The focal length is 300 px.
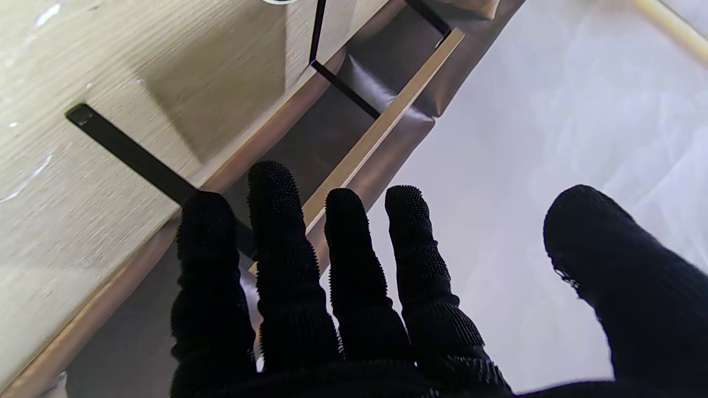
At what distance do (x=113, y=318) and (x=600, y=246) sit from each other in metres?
0.529

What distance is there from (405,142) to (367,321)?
0.464 m

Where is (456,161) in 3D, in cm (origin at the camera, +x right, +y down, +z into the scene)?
(17.3, -6.3, 55.1)

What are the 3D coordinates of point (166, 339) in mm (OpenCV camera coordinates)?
(-262, 192, 403)

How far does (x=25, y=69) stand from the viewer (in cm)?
15.2

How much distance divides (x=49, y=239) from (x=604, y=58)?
992mm

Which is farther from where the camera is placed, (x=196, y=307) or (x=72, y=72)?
(x=72, y=72)

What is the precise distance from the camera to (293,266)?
0.093 m

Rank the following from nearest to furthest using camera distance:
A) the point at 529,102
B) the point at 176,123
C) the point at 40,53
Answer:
the point at 40,53 → the point at 176,123 → the point at 529,102

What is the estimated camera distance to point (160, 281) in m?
0.420

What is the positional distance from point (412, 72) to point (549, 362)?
0.547 meters

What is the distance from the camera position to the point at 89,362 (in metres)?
0.382

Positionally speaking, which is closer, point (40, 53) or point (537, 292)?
point (40, 53)

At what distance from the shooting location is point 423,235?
0.389 feet

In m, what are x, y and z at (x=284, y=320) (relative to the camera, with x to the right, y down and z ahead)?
(-0.021, 0.035, 0.084)

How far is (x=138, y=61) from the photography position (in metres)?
0.209

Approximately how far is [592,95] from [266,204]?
2.596 ft

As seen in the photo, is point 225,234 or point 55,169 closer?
point 225,234

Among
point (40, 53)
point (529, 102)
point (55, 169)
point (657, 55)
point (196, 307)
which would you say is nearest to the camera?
point (196, 307)

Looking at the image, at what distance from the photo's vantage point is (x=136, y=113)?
23.9cm

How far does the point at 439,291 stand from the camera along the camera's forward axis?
0.360 feet

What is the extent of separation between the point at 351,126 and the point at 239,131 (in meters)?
0.187

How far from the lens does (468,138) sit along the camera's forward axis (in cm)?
56.7
